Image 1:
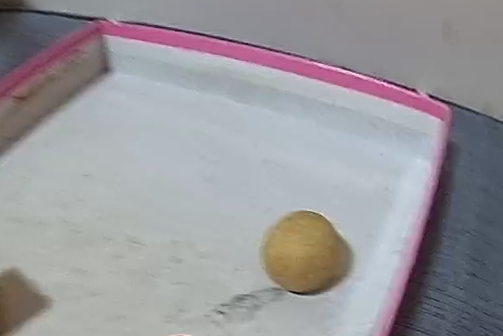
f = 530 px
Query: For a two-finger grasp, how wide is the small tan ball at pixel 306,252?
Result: 27mm or so.
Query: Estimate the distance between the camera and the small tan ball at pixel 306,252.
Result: Depth: 163mm.
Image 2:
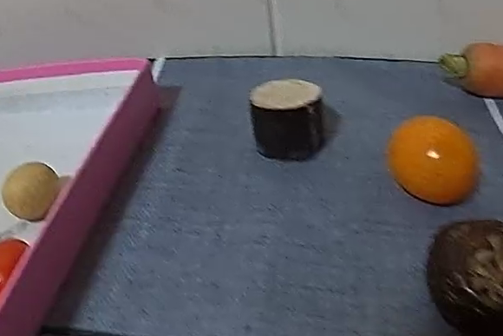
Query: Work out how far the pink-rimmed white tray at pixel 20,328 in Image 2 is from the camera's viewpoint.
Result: Roughly 176mm from the viewpoint.
